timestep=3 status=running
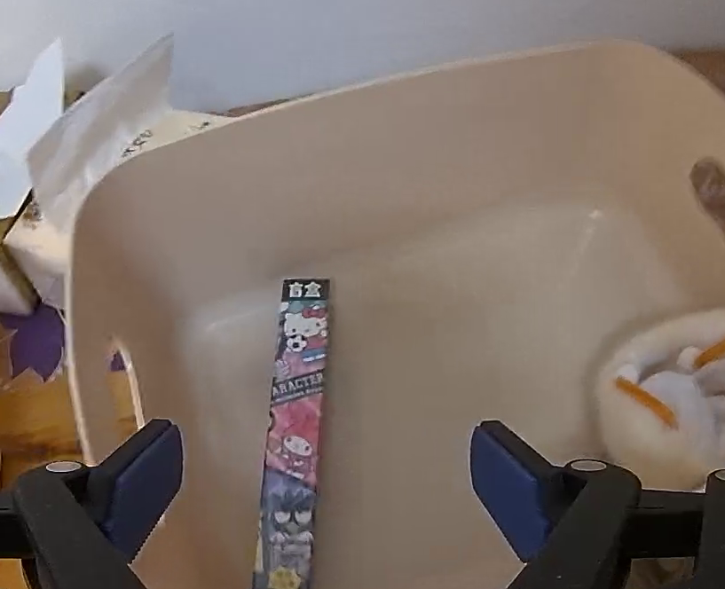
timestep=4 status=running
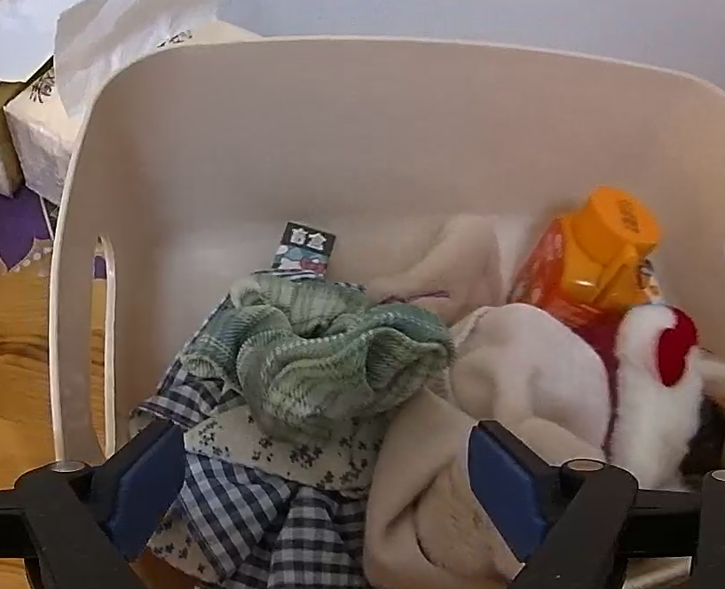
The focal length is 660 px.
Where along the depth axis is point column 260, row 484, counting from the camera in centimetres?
20.2cm
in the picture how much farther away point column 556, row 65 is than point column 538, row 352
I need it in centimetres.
5.4cm
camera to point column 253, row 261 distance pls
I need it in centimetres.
30.0cm
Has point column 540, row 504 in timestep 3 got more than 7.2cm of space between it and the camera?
yes
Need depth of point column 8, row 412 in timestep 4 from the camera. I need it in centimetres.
26.1cm
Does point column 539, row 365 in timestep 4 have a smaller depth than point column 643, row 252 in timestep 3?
yes
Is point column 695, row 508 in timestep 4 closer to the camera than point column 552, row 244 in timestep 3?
yes
